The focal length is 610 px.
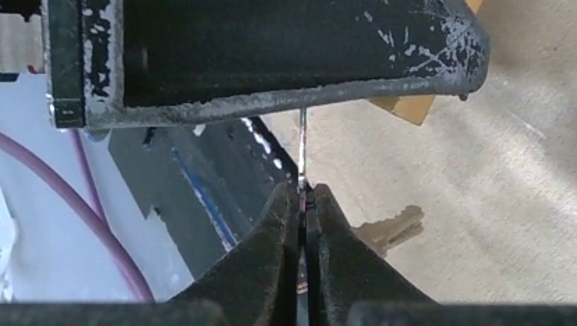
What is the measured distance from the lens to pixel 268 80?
107 millimetres

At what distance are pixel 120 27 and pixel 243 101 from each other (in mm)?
24

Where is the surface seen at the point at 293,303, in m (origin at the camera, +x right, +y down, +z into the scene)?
(0.001, 0.018, 0.080)

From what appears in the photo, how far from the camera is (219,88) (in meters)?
0.102

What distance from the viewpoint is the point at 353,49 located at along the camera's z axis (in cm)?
11.2

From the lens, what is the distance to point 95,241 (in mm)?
479

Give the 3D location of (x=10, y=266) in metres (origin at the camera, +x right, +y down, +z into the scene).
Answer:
(-0.314, 0.117, 0.700)

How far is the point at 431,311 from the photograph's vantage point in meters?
0.035

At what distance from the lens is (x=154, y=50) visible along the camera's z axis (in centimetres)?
9.8

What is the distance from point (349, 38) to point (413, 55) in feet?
0.048

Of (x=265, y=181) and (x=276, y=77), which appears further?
(x=265, y=181)

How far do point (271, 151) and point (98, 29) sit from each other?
19.6 cm

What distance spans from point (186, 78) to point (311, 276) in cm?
3.9

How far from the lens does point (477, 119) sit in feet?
0.615

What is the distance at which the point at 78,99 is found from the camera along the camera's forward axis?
0.279ft

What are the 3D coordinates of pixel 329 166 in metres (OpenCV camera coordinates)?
(0.017, 0.001, 0.249)

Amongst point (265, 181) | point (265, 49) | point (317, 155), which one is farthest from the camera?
point (265, 181)

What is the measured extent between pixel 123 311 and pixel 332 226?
79 mm

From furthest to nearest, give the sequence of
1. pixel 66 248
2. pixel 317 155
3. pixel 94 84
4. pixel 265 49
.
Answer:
pixel 66 248 > pixel 317 155 > pixel 265 49 > pixel 94 84

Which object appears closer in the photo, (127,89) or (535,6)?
(127,89)

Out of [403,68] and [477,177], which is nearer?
[403,68]

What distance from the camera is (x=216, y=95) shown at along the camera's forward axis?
9.8cm

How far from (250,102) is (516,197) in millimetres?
113
